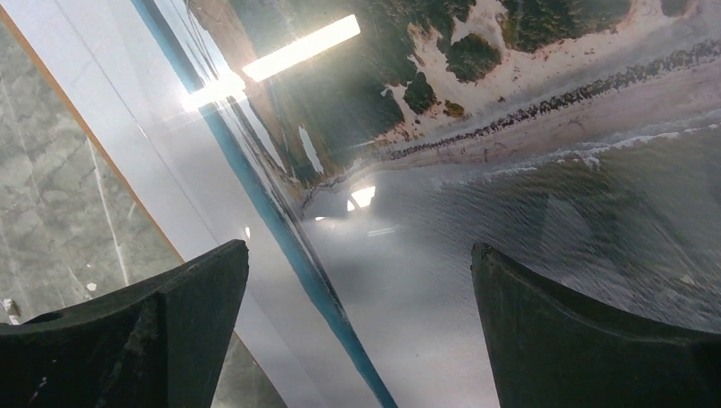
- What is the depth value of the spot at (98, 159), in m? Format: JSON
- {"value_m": 0.183}
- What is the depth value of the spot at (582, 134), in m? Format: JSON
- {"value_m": 0.127}
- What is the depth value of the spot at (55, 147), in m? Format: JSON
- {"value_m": 0.187}
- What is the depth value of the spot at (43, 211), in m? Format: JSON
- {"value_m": 0.208}
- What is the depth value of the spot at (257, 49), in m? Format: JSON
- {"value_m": 0.142}
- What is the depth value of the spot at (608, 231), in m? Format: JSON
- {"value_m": 0.138}
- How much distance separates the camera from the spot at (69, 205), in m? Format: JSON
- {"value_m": 0.201}
